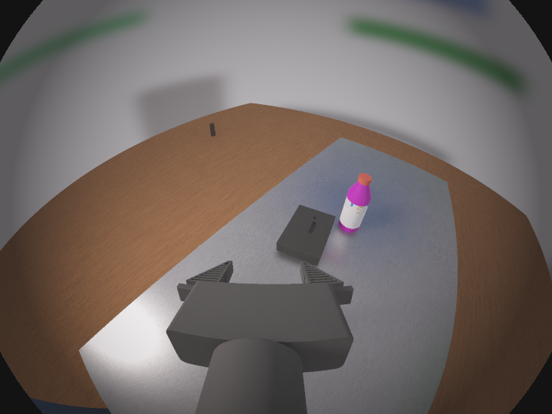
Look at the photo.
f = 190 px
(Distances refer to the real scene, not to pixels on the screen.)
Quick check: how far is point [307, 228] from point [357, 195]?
Around 13.7 cm
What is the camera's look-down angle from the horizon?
Around 42°
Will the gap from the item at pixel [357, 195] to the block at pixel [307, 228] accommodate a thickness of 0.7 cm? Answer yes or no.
Yes
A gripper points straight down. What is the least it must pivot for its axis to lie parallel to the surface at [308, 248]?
Around 90°
